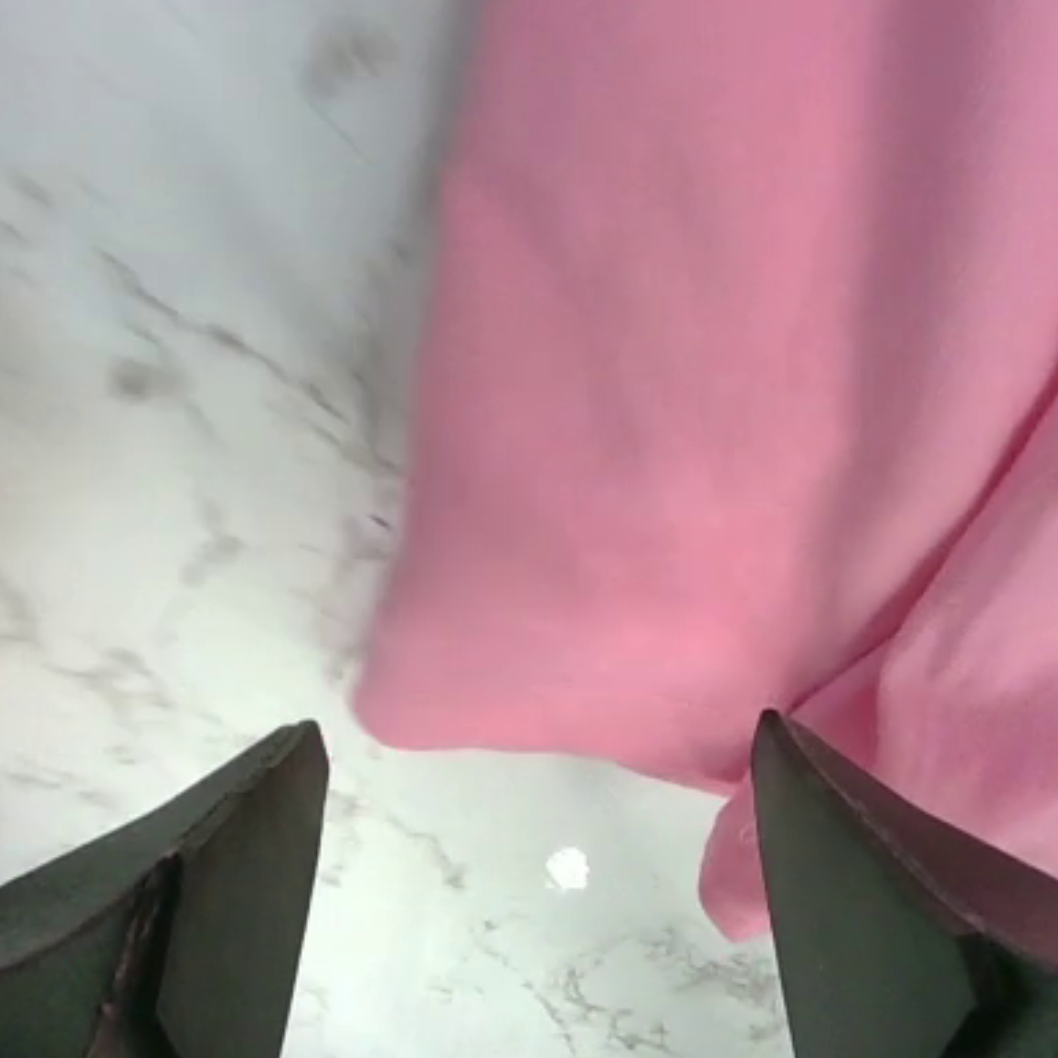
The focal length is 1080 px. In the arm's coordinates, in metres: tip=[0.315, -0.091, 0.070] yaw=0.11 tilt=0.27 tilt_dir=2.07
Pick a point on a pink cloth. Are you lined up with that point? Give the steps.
Pink cloth: at (916, 368)
Spot straight below the gripper: (568, 529)
Error right in the picture ≈ 0.055 m
Error up in the picture ≈ 0.033 m
Picture right, in the arm's axes = (cos(yaw), sin(yaw)) = (cos(0.11), sin(0.11)) = (0.994, 0.110)
Picture up, in the arm's axes = (-sin(yaw), cos(yaw)) = (-0.110, 0.994)
Move = error right × picture right + error up × picture up = 0.055 × (0.994, 0.110) + 0.033 × (-0.110, 0.994) = (0.051, 0.039) m
New position = tip + move = (0.315, -0.091) + (0.051, 0.039) = (0.366, -0.052) m
Length of the move = √(0.051² + 0.039²) = 0.064 m
Lined up (within 0.02 m)? 0.064 ≥ 0.02, so no
